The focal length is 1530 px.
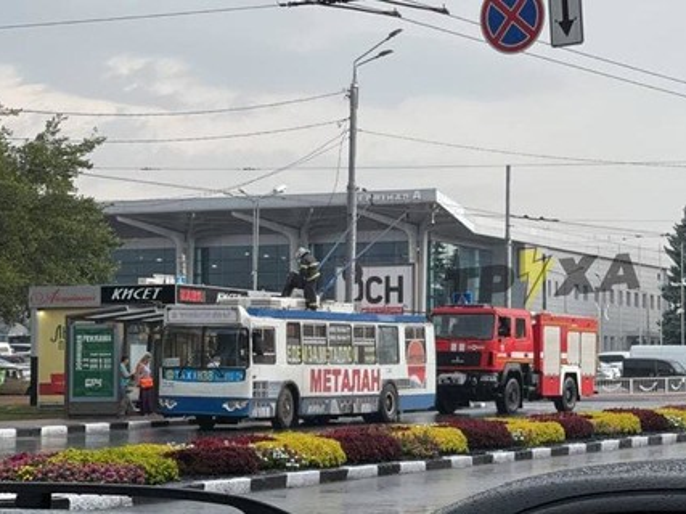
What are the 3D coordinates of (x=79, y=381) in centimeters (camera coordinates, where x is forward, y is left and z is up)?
(3523, 602, -285)

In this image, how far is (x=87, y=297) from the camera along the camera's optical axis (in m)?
37.7

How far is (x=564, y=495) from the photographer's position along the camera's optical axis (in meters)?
3.05

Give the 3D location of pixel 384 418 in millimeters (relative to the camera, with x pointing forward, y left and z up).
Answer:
(34051, -929, -3593)

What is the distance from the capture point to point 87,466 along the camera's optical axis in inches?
665

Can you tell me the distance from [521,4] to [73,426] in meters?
17.6

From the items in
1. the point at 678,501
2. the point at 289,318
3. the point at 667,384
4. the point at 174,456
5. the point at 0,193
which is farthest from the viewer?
the point at 667,384

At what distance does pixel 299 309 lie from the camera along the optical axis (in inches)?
1256

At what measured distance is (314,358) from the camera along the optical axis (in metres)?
31.7

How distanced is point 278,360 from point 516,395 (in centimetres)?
984

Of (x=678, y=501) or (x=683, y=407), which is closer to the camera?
(x=678, y=501)

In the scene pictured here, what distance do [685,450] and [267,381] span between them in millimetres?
8248

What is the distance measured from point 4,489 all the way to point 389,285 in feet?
135

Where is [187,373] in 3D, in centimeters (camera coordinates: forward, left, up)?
(3034, 307, -230)

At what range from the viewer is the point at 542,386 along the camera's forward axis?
39.8 m

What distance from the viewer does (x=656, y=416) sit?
103 feet

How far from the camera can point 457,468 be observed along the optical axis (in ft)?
75.7

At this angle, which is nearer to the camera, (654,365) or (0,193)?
(0,193)

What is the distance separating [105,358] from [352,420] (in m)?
5.89

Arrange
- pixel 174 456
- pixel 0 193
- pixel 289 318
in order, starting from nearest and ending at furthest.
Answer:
pixel 174 456, pixel 289 318, pixel 0 193

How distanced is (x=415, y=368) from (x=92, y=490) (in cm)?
3239

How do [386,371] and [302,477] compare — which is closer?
[302,477]

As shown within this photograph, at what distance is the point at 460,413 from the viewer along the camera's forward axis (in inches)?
1588
